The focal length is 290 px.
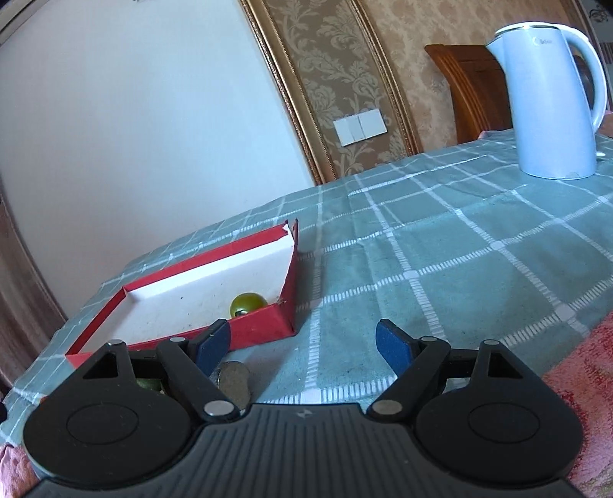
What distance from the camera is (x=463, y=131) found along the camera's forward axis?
35.98 inches

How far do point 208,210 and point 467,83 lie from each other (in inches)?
42.57

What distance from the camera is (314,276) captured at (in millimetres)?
303

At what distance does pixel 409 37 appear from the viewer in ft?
2.70

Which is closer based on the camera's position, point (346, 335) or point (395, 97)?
point (346, 335)

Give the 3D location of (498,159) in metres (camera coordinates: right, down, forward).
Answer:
(0.361, -0.178, 0.421)

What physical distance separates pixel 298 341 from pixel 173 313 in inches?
8.01

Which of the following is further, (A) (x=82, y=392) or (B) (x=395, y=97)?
(B) (x=395, y=97)

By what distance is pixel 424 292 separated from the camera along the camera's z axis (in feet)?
0.69

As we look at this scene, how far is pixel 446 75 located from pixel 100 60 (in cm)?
129.6

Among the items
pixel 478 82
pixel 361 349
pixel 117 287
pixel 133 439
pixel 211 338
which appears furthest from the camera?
pixel 478 82

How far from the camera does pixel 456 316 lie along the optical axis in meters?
0.17

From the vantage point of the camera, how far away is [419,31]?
2.682 feet

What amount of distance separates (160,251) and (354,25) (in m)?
0.97

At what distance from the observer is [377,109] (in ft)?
2.81

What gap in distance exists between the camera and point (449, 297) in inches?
7.66

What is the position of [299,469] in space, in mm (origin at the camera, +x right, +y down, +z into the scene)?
(-1, 37, 39)

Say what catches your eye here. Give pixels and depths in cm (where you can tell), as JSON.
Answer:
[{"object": "green fruit", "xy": [247, 303], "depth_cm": 23.7}, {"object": "red box", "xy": [264, 330], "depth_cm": 22.1}, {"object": "white kettle", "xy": [552, 104]}]
